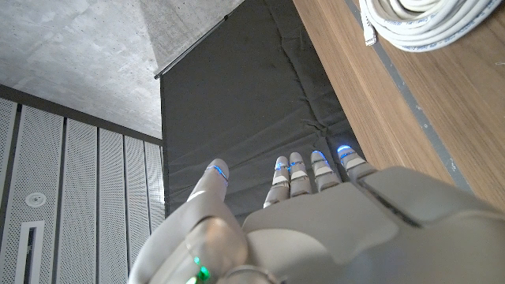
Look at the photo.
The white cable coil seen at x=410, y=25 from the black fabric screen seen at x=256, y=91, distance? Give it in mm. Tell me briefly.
About 650 mm.
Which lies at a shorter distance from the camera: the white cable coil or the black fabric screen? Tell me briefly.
Looks like the white cable coil.
